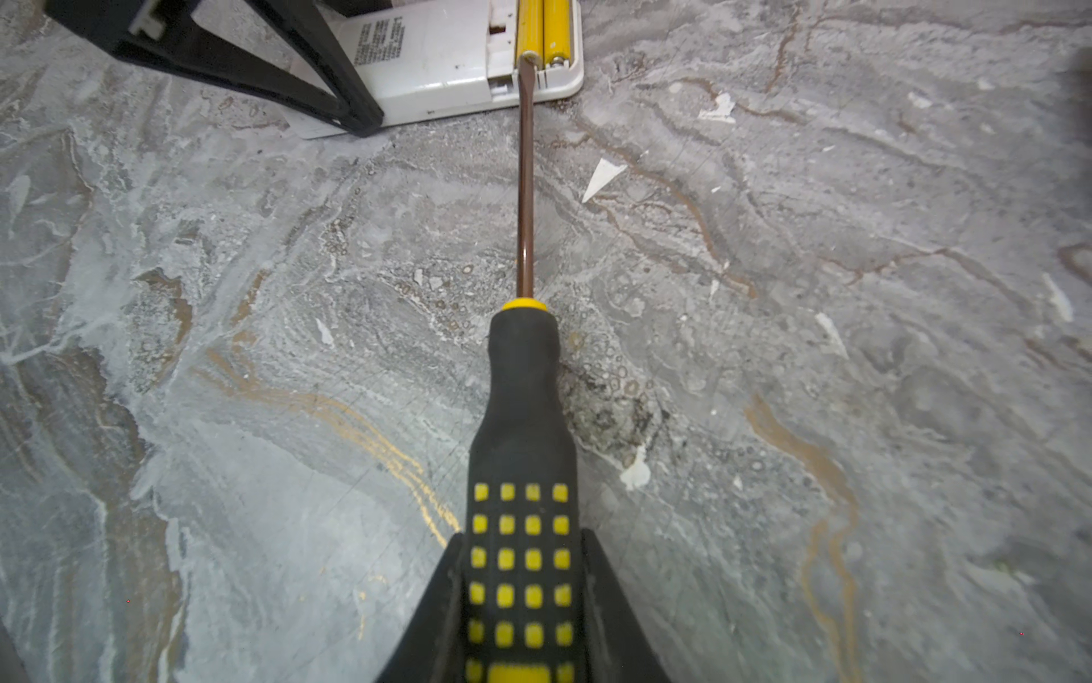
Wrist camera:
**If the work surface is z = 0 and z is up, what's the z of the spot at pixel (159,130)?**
0.000 m.

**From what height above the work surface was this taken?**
0.112 m.

